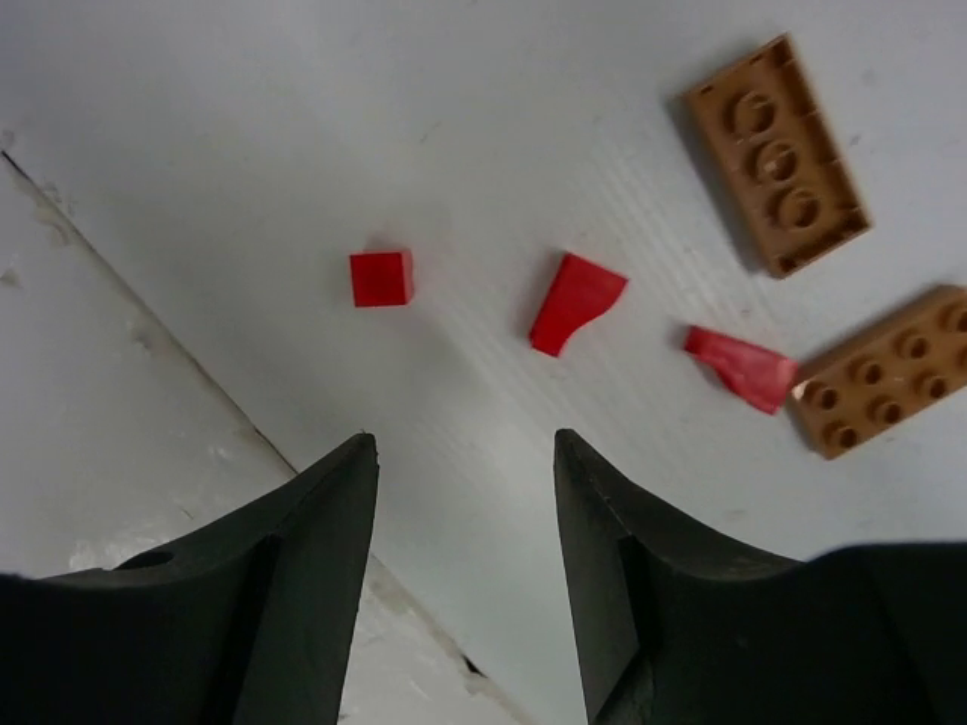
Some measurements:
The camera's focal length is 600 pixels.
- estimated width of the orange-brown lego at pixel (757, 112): 3.3 cm
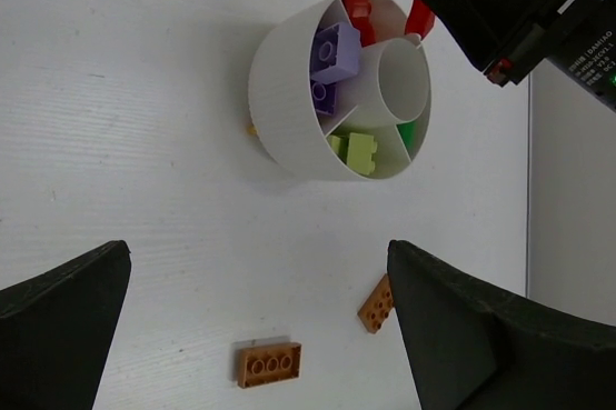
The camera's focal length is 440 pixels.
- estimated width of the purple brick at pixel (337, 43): 3.6 cm
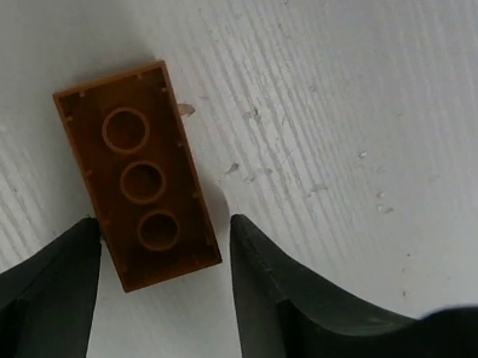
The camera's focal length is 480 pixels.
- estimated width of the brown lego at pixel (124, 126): 3.1 cm
